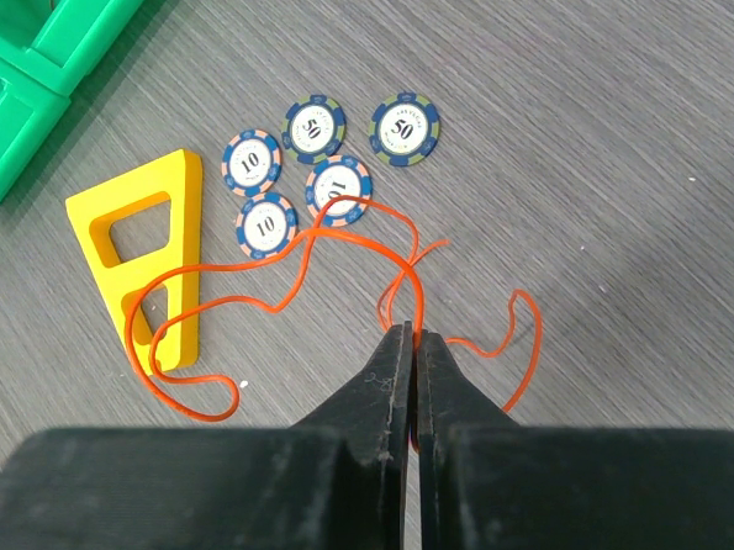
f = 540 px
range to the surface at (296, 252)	31.2 cm.
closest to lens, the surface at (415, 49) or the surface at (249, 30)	The surface at (415, 49).
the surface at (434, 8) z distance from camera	28.7 cm.
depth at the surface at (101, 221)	35.9 cm.
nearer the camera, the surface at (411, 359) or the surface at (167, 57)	The surface at (411, 359).
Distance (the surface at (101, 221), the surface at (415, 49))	22.4 cm.
